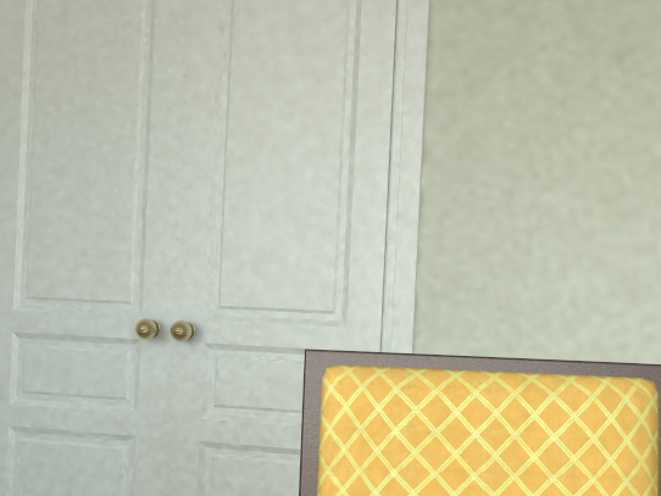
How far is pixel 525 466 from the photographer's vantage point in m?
1.84

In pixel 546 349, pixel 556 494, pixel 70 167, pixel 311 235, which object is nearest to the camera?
pixel 556 494

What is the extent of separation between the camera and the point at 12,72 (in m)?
3.78

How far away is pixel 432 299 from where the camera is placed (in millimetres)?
3362

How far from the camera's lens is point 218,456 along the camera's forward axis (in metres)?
3.52

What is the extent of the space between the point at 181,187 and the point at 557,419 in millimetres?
2012

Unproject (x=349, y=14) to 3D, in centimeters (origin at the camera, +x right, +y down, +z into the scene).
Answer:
(6, -74, 350)

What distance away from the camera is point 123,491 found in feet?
11.8

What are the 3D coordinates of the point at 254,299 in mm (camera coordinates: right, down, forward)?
(-248, 167, 3516)

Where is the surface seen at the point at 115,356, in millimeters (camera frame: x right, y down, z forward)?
(-725, 366, 3623)

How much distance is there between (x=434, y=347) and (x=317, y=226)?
0.54 m

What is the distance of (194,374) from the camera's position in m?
3.55

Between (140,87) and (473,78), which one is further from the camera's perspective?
(140,87)

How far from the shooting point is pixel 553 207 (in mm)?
3291

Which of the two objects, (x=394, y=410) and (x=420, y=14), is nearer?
(x=394, y=410)

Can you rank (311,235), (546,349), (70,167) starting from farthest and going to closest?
(70,167), (311,235), (546,349)

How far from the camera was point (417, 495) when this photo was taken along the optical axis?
1.82 meters

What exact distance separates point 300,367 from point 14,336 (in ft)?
3.38

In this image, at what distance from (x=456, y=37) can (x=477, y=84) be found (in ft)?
0.54

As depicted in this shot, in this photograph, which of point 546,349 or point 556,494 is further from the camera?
point 546,349

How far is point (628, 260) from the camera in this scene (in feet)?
10.6

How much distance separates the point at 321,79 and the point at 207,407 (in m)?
1.13

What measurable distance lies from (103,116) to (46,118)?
209mm
